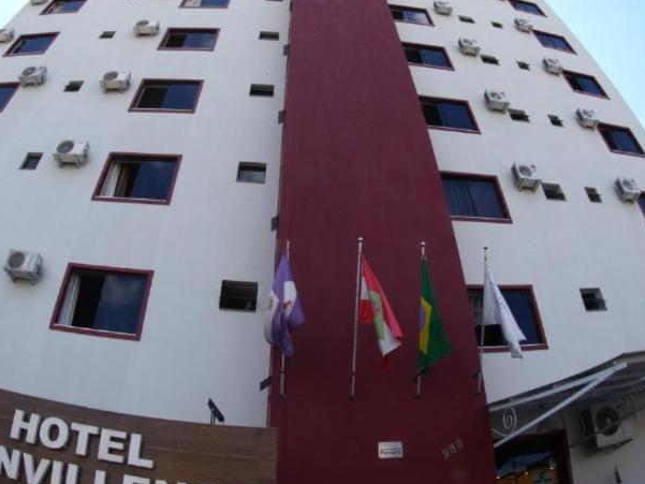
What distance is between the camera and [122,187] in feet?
41.0

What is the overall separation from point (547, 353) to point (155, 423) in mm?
8849

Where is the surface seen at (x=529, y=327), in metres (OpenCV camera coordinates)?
(4.91, 2.00, 12.10)

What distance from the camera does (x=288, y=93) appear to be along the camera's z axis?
12121 millimetres

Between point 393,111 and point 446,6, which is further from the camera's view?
point 446,6

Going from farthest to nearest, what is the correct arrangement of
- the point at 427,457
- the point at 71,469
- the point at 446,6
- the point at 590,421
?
the point at 446,6 → the point at 590,421 → the point at 427,457 → the point at 71,469

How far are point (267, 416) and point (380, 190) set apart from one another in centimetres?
529

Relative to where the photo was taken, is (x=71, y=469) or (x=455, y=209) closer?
(x=71, y=469)

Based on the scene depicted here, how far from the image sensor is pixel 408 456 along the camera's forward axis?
348 inches

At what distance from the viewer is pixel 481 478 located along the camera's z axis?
9132 millimetres

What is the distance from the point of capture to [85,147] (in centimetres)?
1242

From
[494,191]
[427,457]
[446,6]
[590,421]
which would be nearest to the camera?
[427,457]

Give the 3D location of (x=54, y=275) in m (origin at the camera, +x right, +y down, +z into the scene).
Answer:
(-6.21, 0.74, 11.02)

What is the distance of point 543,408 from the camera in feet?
35.8

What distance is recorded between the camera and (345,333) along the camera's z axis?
9418 mm

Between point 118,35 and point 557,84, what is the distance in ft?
53.6

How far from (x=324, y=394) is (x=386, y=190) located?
4.66 meters

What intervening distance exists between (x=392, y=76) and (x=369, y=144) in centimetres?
290

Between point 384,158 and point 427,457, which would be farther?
point 384,158

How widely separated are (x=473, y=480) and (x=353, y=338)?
10.4ft

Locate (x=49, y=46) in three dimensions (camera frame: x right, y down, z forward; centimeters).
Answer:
(-964, -693, 1630)

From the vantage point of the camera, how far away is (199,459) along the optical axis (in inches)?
284

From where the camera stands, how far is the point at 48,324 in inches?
415
